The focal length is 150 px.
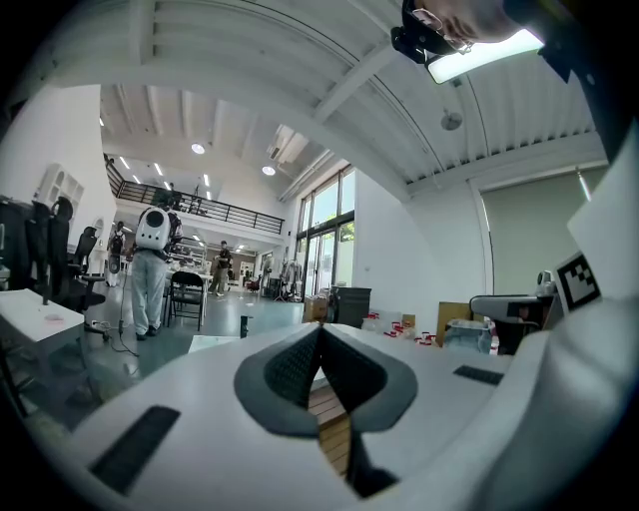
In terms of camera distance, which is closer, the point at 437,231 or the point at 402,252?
the point at 437,231

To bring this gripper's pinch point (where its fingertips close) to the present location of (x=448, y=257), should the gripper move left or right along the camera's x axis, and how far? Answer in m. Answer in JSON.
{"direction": "right", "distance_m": 1.718}

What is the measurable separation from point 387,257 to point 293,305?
10.013 feet

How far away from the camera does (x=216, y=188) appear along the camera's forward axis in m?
5.080

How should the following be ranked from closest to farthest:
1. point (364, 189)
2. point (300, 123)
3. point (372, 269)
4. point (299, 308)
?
point (300, 123) → point (372, 269) → point (364, 189) → point (299, 308)

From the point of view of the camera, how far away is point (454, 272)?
156.1 cm

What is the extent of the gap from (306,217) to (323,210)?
3.961ft

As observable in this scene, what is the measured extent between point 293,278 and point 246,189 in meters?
4.301

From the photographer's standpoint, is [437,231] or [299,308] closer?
[437,231]

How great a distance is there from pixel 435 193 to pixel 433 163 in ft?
1.473

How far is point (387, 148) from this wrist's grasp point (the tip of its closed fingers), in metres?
2.219

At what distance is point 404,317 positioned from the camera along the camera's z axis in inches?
78.50

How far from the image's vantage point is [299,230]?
6.129 meters

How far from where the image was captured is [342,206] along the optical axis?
13.994 feet

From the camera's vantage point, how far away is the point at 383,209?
2682 mm

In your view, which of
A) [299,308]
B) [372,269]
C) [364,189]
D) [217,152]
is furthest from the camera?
[217,152]

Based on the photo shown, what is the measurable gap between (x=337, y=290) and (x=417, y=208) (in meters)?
1.815

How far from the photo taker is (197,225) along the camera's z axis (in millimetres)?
4624

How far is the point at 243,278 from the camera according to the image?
584.6 cm

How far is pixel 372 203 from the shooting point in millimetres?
2928

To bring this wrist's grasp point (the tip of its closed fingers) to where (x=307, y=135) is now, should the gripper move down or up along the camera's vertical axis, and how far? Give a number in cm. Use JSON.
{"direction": "up", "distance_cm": 124.2}

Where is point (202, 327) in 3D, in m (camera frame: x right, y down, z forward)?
(-1.661, 1.054, 1.698)

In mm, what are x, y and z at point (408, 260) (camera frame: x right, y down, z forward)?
(1390, 113, 2147)

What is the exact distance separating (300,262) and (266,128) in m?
4.783

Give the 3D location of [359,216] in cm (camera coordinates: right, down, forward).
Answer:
(88.5, -82.6, 318.7)

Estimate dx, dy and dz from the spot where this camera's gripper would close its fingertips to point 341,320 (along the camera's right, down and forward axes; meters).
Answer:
(0.302, 0.873, 1.853)

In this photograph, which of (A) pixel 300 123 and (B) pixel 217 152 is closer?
(A) pixel 300 123
